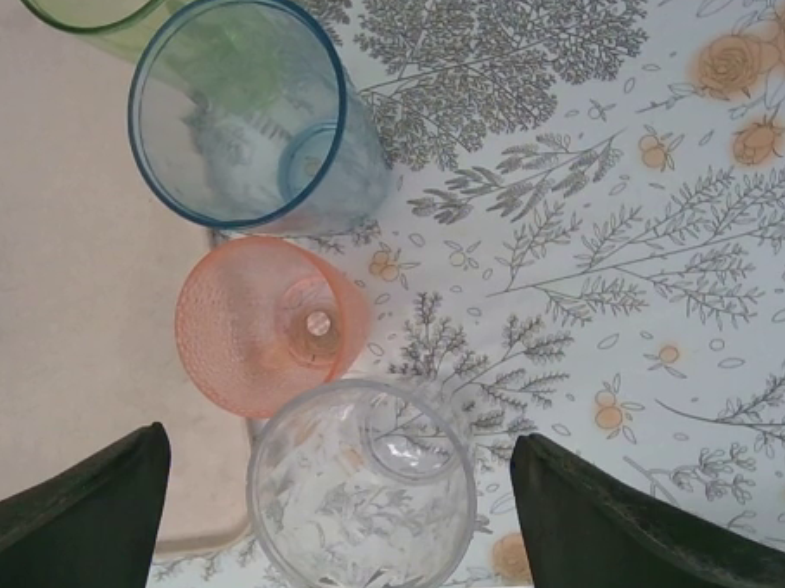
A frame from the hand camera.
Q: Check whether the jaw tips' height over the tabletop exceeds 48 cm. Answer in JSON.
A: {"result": false}
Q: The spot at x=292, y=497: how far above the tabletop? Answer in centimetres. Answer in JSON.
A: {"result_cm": 12.5}
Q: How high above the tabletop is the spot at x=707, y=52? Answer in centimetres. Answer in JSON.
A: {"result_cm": 0.0}
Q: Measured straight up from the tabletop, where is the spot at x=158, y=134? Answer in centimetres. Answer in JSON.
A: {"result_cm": 12.7}
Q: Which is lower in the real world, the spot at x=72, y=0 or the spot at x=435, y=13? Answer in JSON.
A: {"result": "spot at x=435, y=13"}
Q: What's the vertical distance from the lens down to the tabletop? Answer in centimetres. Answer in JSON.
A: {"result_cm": 36.7}
